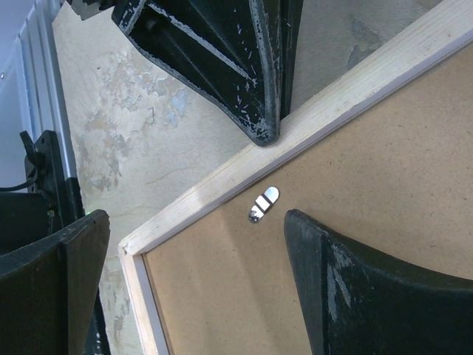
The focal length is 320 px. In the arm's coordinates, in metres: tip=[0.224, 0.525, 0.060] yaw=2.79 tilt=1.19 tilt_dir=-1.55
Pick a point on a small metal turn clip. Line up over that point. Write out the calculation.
Small metal turn clip: pixel (264, 203)
Spot straight below the gripper: (239, 217)
Offset right in the image ~ 0.017 m
Offset up in the image ~ 0.007 m
Image right, in the arm's axes = (cos(yaw), sin(yaw)) = (cos(2.79), sin(2.79)) = (-0.939, 0.344)
Image up, in the arm's axes = (-sin(yaw), cos(yaw)) = (-0.344, -0.939)
Move = offset right * image right + offset up * image up = 0.017 * (-0.939, 0.344) + 0.007 * (-0.344, -0.939) = (-0.018, -0.001) m
Target = tip + move = (0.224, 0.525) + (-0.018, -0.001) = (0.206, 0.524) m
Length of the move = sqrt((-0.018)**2 + (-0.001)**2) = 0.018 m
Lined up already (within 0.02 m)? 0.018 < 0.02, so yes
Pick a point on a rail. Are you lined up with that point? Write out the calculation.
Rail: pixel (354, 92)
Spot straight below the gripper: (239, 217)
Offset right in the image ~ 0.066 m
Offset up in the image ~ 0.049 m
Image right, in the arm's axes = (cos(yaw), sin(yaw)) = (cos(2.79), sin(2.79)) = (-0.939, 0.344)
Image up, in the arm's axes = (-sin(yaw), cos(yaw)) = (-0.344, -0.939)
Move = offset right * image right + offset up * image up = 0.066 * (-0.939, 0.344) + 0.049 * (-0.344, -0.939) = (-0.079, -0.023) m
Target = tip + move = (0.224, 0.525) + (-0.079, -0.023) = (0.145, 0.502) m
Length of the move = sqrt((-0.079)**2 + (-0.023)**2) = 0.082 m
Lined up (within 0.02 m)? 0.082 >= 0.02, so no
